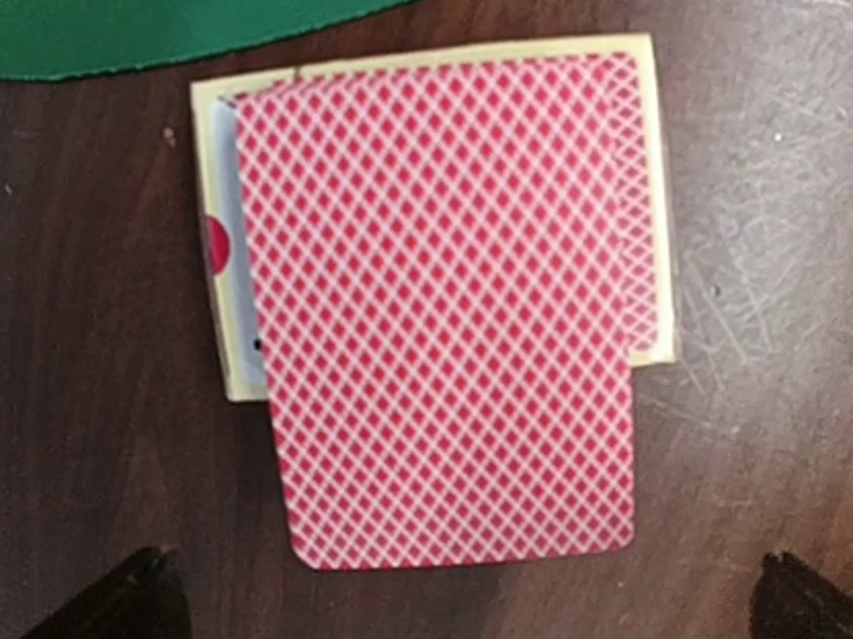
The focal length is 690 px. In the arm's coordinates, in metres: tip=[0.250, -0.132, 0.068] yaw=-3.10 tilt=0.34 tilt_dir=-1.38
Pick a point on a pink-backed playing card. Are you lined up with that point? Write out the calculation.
Pink-backed playing card: pixel (437, 238)
Going straight down, the gripper lands at: (472, 524)
Offset right in the image ≈ -0.006 m
Offset up in the image ≈ 0.052 m
Image right, in the arm's axes = (cos(yaw), sin(yaw)) = (cos(-3.10), sin(-3.10)) = (-0.999, -0.042)
Image up, in the arm's axes = (-sin(yaw), cos(yaw)) = (0.042, -0.999)
Move = offset right × image right + offset up × image up = -0.006 × (-0.999, -0.042) + 0.052 × (0.042, -0.999) = (0.008, -0.052) m
Goal = tip + move = (0.250, -0.132) + (0.008, -0.052) = (0.258, -0.184) m
Length of the move = √(0.008² + (-0.052)²) = 0.053 m
Lined up (within 0.02 m)? 0.053 ≥ 0.02, so no
